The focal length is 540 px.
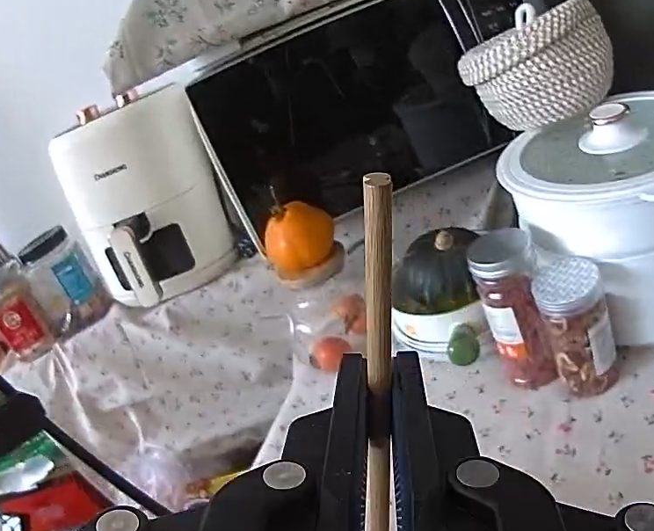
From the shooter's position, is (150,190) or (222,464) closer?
(150,190)

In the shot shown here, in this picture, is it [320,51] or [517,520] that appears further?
[320,51]

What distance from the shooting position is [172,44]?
0.559m

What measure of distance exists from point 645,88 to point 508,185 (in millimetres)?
444

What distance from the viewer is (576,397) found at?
0.442 m

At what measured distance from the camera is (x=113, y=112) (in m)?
0.688

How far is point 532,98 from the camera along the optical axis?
0.490m

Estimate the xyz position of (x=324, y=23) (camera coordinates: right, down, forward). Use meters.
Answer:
(-0.007, -0.288, 0.603)

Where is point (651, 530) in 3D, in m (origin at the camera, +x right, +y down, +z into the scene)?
(0.045, 0.039, 0.061)

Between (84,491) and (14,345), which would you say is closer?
(14,345)

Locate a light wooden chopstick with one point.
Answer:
[376,281]

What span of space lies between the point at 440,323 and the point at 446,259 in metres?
0.070

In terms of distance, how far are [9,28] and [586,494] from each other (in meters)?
1.120

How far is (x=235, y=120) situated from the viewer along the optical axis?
643 mm

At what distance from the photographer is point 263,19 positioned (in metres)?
0.576

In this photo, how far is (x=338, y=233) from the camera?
73.3cm

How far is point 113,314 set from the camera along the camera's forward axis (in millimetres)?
812

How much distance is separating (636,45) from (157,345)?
0.856 meters
